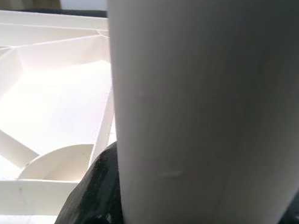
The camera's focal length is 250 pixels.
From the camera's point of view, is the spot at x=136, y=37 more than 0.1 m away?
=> No.
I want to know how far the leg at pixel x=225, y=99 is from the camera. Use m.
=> 0.045 m.
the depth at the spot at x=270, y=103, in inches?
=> 1.7 in.
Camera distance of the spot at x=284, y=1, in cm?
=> 3.7 cm.
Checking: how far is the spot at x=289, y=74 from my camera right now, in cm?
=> 4.2 cm.
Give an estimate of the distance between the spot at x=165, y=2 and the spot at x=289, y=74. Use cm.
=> 2.4 cm.
